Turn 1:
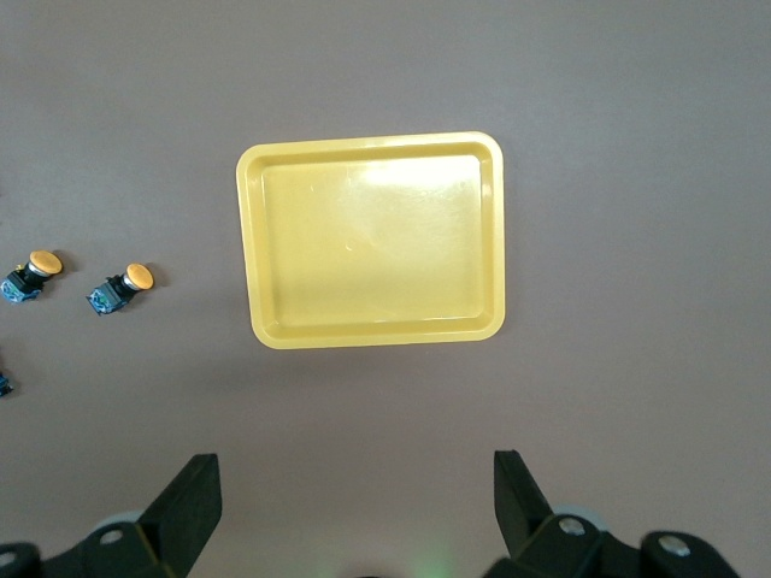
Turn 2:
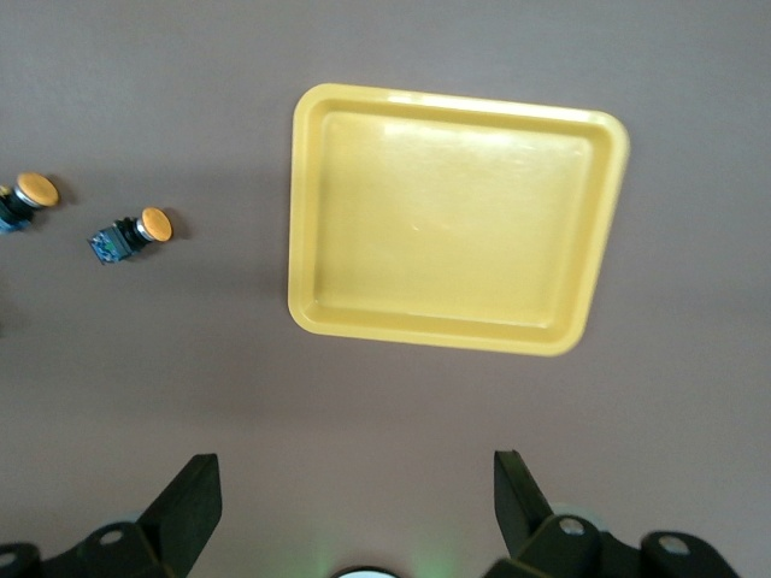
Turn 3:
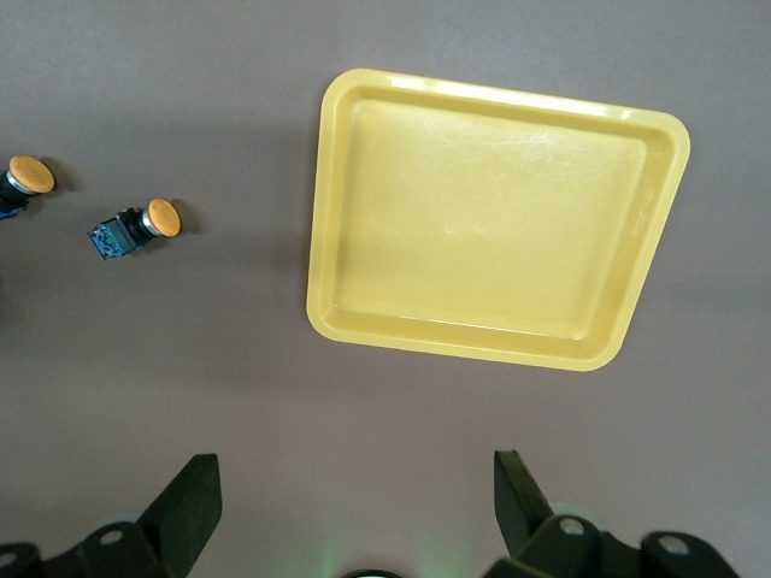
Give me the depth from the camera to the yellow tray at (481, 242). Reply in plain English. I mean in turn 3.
The depth is 0.475 m.
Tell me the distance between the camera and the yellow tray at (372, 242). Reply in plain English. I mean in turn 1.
Roughly 0.617 m.
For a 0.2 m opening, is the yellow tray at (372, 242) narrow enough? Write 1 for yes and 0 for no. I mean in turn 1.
0
